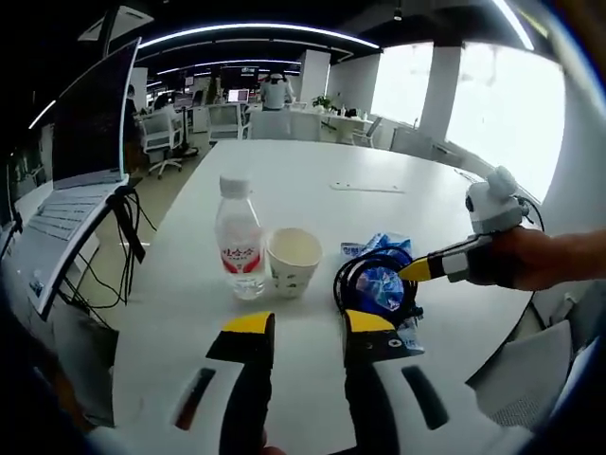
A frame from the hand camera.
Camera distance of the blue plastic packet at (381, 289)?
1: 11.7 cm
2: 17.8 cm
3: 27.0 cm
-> 3: 27.0 cm
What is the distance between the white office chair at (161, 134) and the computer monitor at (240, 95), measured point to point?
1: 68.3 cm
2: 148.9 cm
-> 2: 148.9 cm
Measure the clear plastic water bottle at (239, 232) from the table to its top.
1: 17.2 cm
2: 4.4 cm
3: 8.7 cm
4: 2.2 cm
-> 1: 17.2 cm
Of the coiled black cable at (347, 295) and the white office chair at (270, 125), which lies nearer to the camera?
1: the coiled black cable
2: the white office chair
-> 1: the coiled black cable
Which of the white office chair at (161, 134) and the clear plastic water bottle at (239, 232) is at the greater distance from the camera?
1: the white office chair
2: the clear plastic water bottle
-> 1: the white office chair
